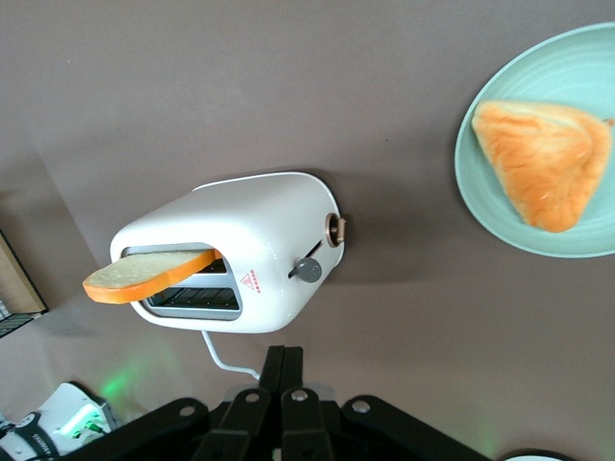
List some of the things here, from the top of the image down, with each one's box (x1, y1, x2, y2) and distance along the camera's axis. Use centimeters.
light green plate: [455, 23, 615, 257]; 30.8 cm
bread slice: [472, 101, 612, 232]; 30.8 cm
white toaster: [111, 172, 345, 333]; 33.4 cm
bread slice: [83, 250, 219, 303]; 32.9 cm

